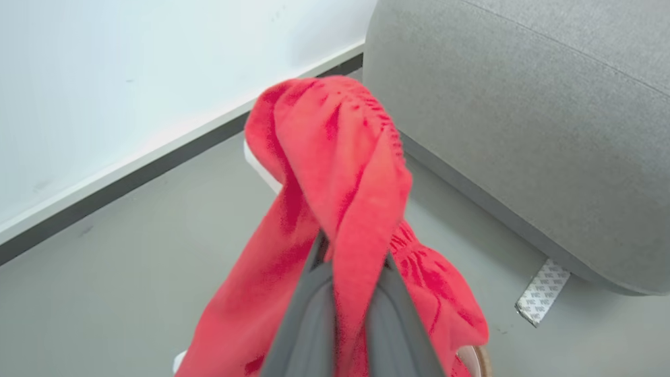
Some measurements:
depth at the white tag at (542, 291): 513 mm
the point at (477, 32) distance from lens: 393 mm
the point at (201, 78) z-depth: 600 mm
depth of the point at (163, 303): 508 mm
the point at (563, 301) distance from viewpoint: 503 mm
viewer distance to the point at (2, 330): 481 mm
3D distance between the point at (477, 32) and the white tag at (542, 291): 407 mm
